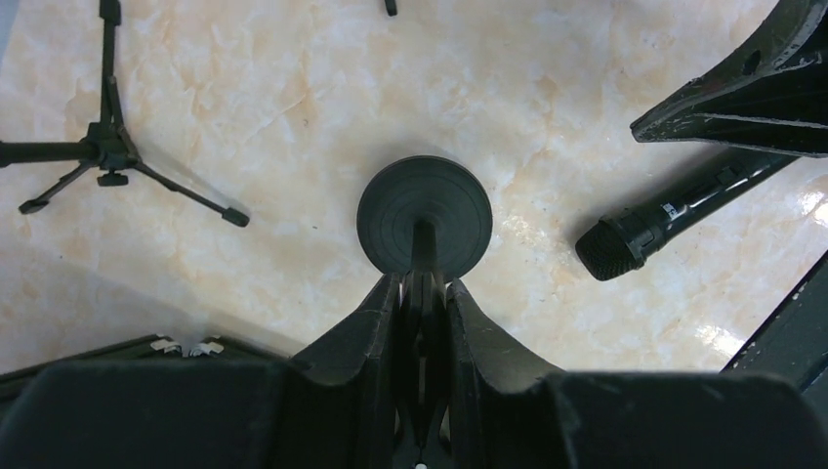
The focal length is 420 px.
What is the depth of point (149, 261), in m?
0.402
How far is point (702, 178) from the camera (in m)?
0.319
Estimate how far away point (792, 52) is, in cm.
12.9
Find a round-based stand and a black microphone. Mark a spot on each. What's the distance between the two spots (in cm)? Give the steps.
Round-based stand: at (424, 191), depth ≈ 32.1 cm
Black microphone: at (631, 234), depth ≈ 31.9 cm
Offset in the image plane ≈ 16.1 cm
Depth offset = 32.1 - 31.9 = 0.2 cm
Distance = √(offset in the image plane² + depth offset²) = √(16.1² + 0.2²) = 16.1 cm
